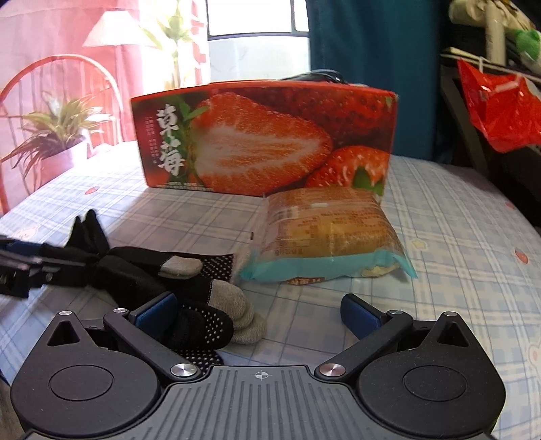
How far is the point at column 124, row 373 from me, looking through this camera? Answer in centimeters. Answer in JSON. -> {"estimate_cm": 5}
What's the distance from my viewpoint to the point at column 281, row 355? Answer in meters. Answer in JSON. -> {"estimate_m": 0.13}
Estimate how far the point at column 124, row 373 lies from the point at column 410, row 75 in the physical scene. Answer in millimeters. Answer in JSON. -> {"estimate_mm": 563}
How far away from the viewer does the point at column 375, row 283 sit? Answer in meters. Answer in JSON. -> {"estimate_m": 0.17}
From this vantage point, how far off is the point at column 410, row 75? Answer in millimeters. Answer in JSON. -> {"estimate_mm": 348}
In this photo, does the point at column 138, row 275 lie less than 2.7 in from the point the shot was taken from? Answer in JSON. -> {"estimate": false}
